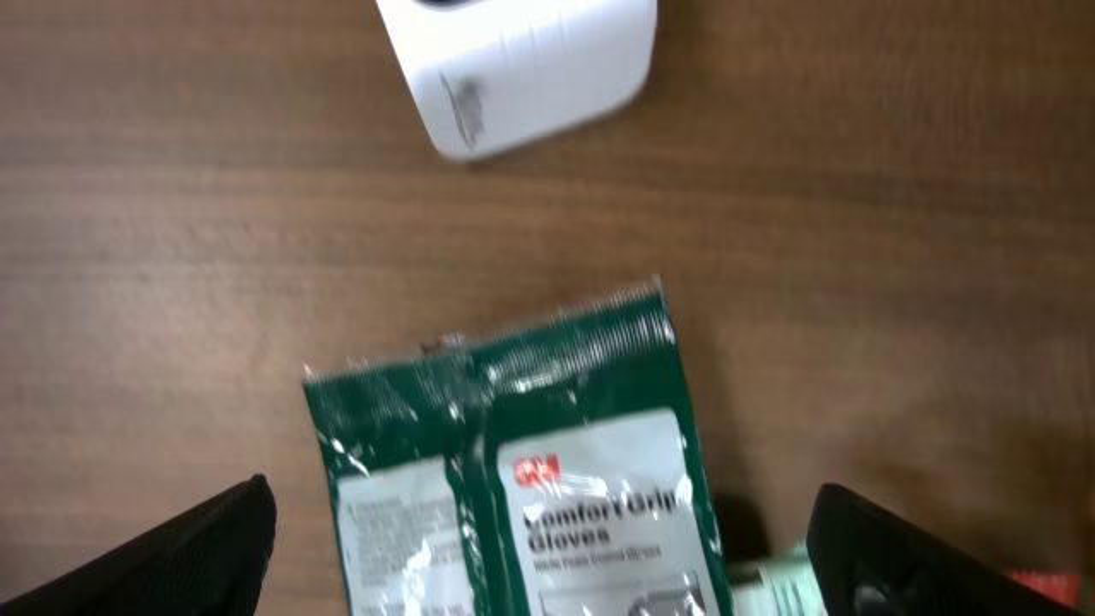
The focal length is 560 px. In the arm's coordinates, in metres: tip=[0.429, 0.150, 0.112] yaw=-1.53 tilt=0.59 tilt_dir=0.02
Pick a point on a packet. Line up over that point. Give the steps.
Packet: at (510, 444)
Going straight down, the gripper lands at: (538, 457)
Gap right in the picture ≈ -0.010 m
Gap up in the picture ≈ 0.004 m
Picture right, in the arm's axes = (cos(yaw), sin(yaw)) = (cos(-1.53), sin(-1.53)) = (0.041, -0.999)
Picture up, in the arm's axes = (-sin(yaw), cos(yaw)) = (0.999, 0.041)
Move = gap right × picture right + gap up × picture up = -0.010 × (0.041, -0.999) + 0.004 × (0.999, 0.041) = (0.004, 0.010) m
Goal = tip + move = (0.429, 0.150) + (0.004, 0.010) = (0.433, 0.160) m
Distance to move = √(0.004² + 0.010²) = 0.011 m
Already lined up (within 0.02 m)? 0.011 < 0.02, so yes
